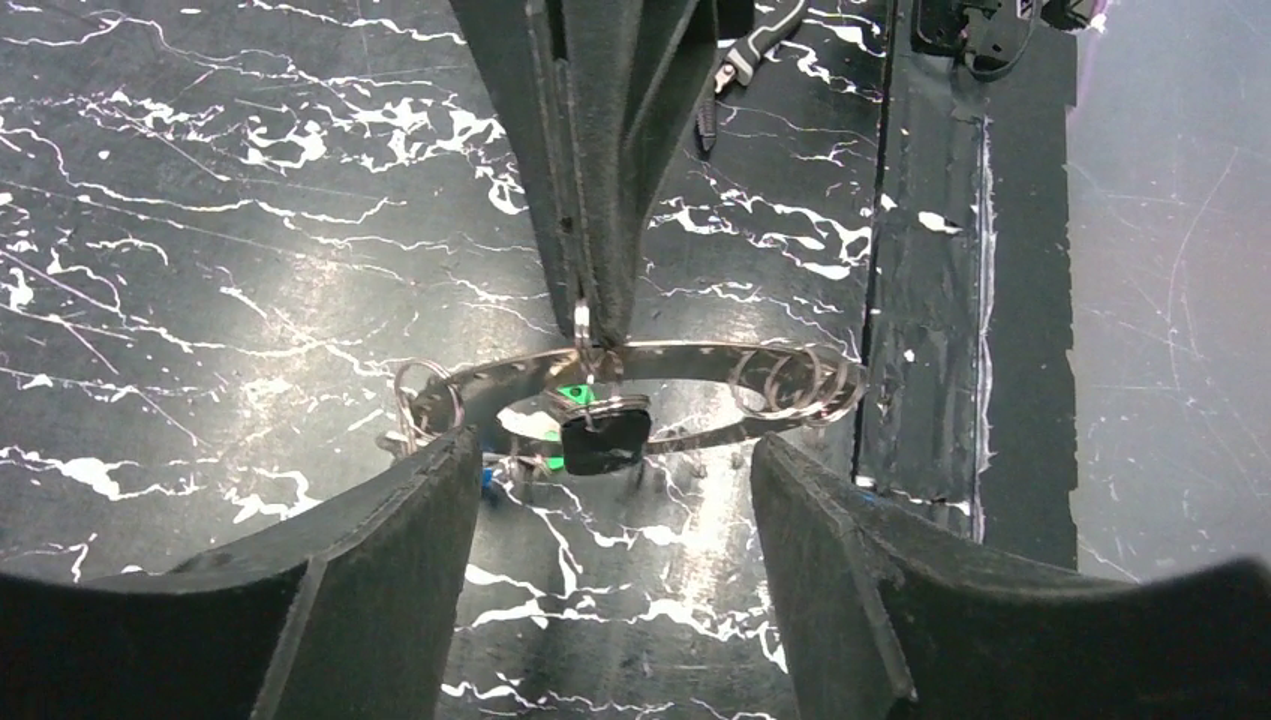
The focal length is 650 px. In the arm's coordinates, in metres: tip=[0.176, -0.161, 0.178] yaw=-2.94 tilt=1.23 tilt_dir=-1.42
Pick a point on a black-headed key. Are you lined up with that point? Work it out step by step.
Black-headed key: at (607, 435)
Spot straight below the gripper: (610, 449)
Error right in the picture ≈ -0.001 m
Error up in the picture ≈ 0.003 m
Picture right, in the arm's axes = (cos(yaw), sin(yaw)) = (cos(-2.94), sin(-2.94)) = (-0.980, -0.200)
Picture up, in the arm's axes = (-sin(yaw), cos(yaw)) = (0.200, -0.980)
Move = error right × picture right + error up × picture up = -0.001 × (-0.980, -0.200) + 0.003 × (0.200, -0.980) = (0.002, -0.003) m
New position = tip + move = (0.176, -0.161) + (0.002, -0.003) = (0.178, -0.164) m
Distance to move = √(0.002² + (-0.003)²) = 0.004 m
Lined up (within 0.02 m)? 0.004 < 0.02, so yes
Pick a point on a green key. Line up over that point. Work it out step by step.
Green key: at (568, 393)
Spot straight below the gripper: (610, 449)
Error right in the picture ≈ -0.011 m
Error up in the picture ≈ 0.010 m
Picture right, in the arm's axes = (cos(yaw), sin(yaw)) = (cos(-2.94), sin(-2.94)) = (-0.980, -0.200)
Picture up, in the arm's axes = (-sin(yaw), cos(yaw)) = (0.200, -0.980)
Move = error right × picture right + error up × picture up = -0.011 × (-0.980, -0.200) + 0.010 × (0.200, -0.980) = (0.013, -0.008) m
New position = tip + move = (0.176, -0.161) + (0.013, -0.008) = (0.189, -0.169) m
Distance to move = √(0.013² + (-0.008)²) = 0.015 m
Lined up to begin with (within 0.02 m)? 0.015 < 0.02, so yes
